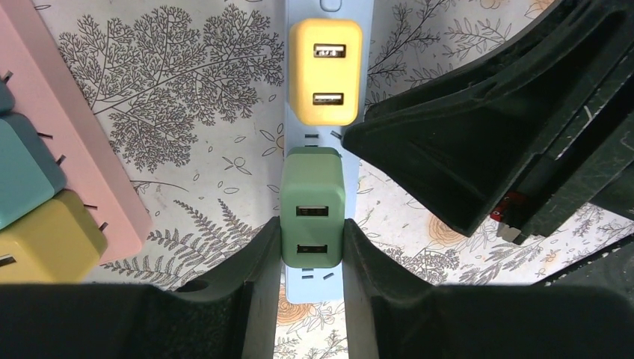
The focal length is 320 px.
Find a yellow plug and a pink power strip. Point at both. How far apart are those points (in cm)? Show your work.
Yellow plug: pixel (324, 39), depth ≈ 11.9 cm
Pink power strip: pixel (42, 86), depth ≈ 15.0 cm
Difference across the image ≈ 13.3 cm
Depth difference = 15.0 - 11.9 = 3.1 cm
Straight-line distance = sqrt(difference across the image^2 + depth difference^2) = sqrt(13.3^2 + 3.1^2) = 13.7 cm
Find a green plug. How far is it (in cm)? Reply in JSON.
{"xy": [313, 190], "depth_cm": 12.0}
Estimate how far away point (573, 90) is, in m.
0.095
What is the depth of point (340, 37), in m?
0.119
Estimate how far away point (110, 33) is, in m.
0.170
